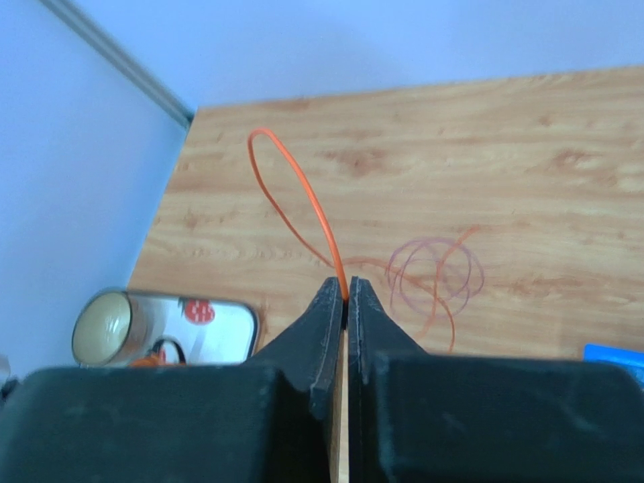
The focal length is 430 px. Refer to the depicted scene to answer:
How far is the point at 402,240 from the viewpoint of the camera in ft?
2.051

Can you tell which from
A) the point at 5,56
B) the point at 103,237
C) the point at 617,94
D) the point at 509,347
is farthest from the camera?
the point at 103,237

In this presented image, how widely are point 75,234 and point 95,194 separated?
0.083 meters

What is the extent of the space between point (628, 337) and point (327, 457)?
51.9 centimetres

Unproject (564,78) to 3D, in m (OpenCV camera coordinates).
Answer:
(0.358, -0.241, 0.614)

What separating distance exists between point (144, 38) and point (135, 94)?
13.3 centimetres

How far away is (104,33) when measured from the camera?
80.8 cm

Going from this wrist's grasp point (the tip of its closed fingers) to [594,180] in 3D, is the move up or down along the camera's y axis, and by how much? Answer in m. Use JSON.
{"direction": "up", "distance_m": 0.096}

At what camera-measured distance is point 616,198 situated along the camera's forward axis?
0.519m

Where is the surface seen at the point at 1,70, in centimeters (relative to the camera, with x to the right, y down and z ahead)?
(-50.1, -26.9, 69.9)

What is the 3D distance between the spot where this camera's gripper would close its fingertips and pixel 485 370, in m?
0.116

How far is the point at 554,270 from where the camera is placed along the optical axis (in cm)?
51.8

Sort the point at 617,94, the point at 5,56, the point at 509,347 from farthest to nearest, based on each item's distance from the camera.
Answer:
1. the point at 5,56
2. the point at 617,94
3. the point at 509,347

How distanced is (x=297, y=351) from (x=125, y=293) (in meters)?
0.730

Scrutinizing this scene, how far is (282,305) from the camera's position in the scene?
26.45 inches

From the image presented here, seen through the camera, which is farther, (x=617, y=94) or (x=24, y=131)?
(x=24, y=131)

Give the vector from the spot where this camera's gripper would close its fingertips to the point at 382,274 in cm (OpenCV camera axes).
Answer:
(8.0, 3.1, 46.8)

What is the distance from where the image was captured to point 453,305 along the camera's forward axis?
0.557 m

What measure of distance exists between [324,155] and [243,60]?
0.233 metres

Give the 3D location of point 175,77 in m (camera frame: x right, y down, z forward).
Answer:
(-0.295, -0.331, 0.885)

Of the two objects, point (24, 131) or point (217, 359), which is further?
point (24, 131)

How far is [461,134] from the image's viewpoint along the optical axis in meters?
0.653

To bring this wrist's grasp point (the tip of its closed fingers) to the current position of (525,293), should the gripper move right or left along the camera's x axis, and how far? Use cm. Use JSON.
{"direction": "right", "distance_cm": 24.6}

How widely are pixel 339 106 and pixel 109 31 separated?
17.41 inches

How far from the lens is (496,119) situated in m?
0.636

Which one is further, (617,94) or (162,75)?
(162,75)

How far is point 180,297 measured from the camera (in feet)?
2.473
